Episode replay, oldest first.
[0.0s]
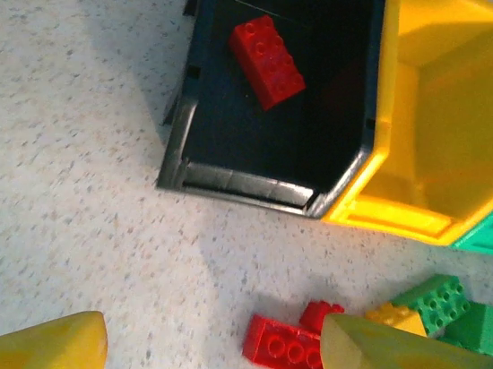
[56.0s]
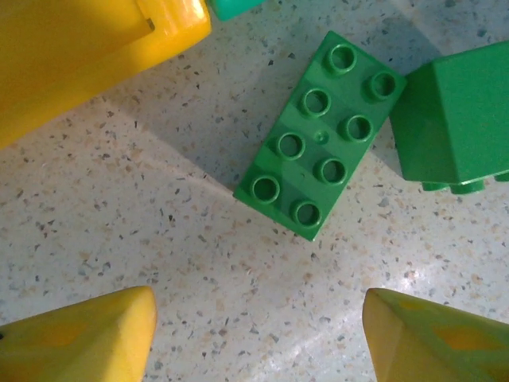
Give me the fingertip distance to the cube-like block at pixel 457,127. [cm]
Roughly 8.0 centimeters.
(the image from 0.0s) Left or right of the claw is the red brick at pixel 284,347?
Looks like right.
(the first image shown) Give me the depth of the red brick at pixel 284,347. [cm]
Maybe 24.4 centimeters.
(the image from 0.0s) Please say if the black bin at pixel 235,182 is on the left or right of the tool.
The answer is right.
